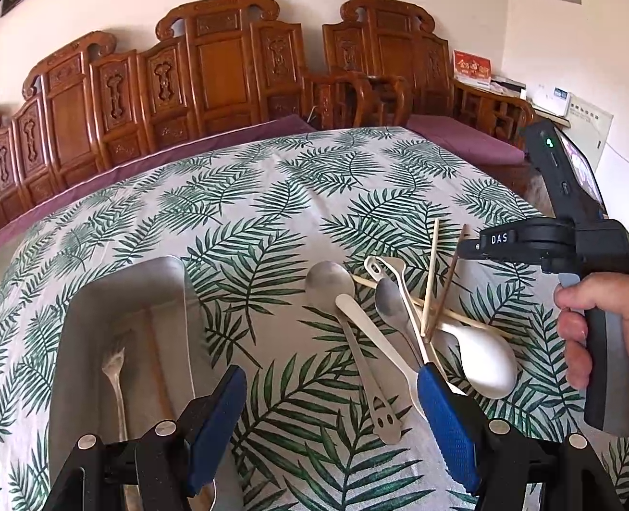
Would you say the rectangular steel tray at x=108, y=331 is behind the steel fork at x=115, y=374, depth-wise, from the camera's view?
Yep
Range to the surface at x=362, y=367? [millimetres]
201 mm
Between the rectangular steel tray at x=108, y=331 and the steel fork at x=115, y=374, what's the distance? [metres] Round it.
0.06 m
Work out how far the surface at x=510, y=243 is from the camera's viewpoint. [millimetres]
161 mm
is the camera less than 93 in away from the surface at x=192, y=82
Yep
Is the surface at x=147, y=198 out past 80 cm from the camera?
Nope
